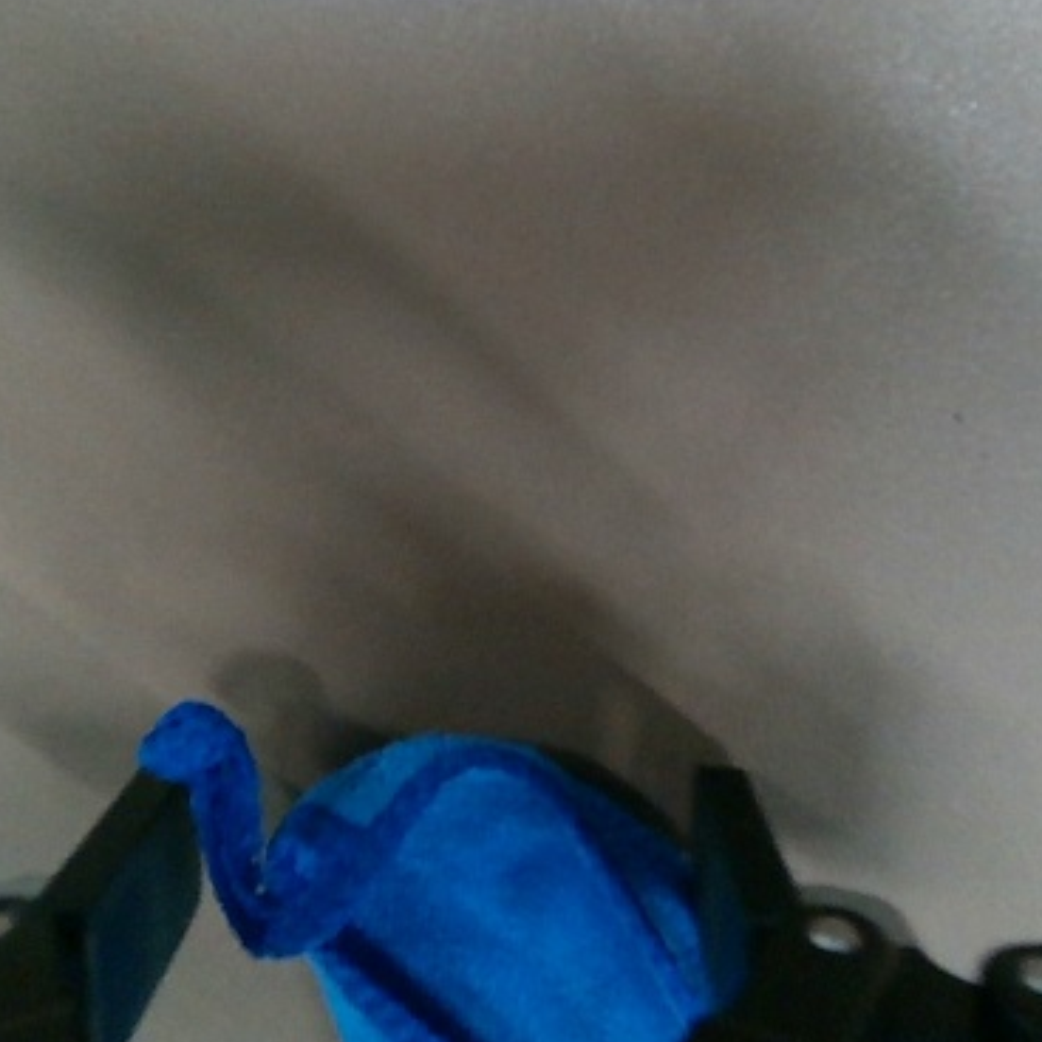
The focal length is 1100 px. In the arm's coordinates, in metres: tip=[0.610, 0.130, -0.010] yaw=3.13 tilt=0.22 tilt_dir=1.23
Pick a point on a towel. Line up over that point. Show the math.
Towel: at (462, 904)
Going straight down, the gripper lands at: (453, 810)
Offset right in the picture ≈ 0.003 m
Offset up in the picture ≈ -0.003 m
Picture right, in the arm's axes = (cos(yaw), sin(yaw)) = (cos(3.13), sin(3.13)) = (-1.000, 0.012)
Picture up, in the arm's axes = (-sin(yaw), cos(yaw)) = (-0.012, -1.000)
Move = offset right · picture right + offset up · picture up = 0.003 · (-1.000, 0.012) + (-0.003) · (-0.012, -1.000) = (-0.003, 0.003) m
Goal = tip + move = (0.610, 0.130) + (-0.003, 0.003) = (0.607, 0.133) m
Length of the move = √((-0.003)² + 0.003²) = 0.004 m
Already lined up (within 0.02 m)? 0.004 < 0.02, so yes
